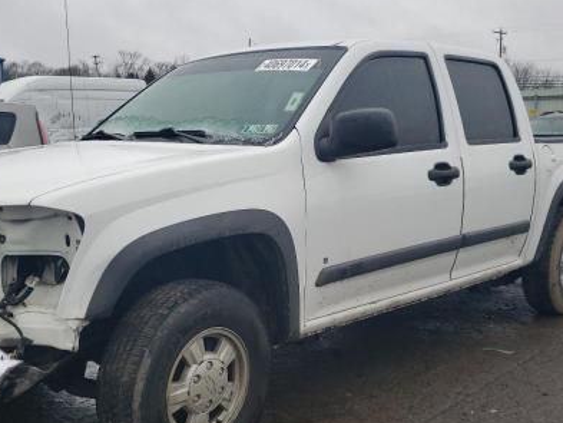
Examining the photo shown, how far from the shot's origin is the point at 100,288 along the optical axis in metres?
2.76

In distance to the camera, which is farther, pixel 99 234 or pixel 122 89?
pixel 122 89

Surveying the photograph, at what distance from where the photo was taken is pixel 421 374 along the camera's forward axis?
4.62m

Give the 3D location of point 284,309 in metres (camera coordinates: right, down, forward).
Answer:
(0.01, 0.45, 3.50)

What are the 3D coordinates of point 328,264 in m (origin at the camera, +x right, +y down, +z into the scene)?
(0.22, 0.25, 3.65)

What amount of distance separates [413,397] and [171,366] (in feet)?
5.84

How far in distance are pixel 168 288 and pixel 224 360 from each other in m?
0.41

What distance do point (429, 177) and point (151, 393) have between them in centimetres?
204

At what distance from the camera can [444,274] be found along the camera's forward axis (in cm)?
456

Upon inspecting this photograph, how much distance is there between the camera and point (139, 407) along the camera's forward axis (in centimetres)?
283

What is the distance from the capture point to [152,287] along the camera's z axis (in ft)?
10.8

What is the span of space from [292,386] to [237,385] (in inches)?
46.2

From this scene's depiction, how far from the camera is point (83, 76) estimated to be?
16.1m

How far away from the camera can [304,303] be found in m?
3.57

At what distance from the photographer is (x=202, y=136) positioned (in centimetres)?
374

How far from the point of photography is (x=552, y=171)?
541cm

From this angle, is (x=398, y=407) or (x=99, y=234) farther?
(x=398, y=407)

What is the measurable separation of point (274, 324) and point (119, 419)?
0.98m

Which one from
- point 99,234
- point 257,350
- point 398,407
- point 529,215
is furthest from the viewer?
point 529,215

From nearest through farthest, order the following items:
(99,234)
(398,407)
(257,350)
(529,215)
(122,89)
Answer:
(99,234), (257,350), (398,407), (529,215), (122,89)

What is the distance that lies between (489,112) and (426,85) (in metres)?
0.70

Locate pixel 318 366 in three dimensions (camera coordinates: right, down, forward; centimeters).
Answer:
(23, 97, 480)

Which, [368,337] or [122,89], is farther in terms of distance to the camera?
[122,89]
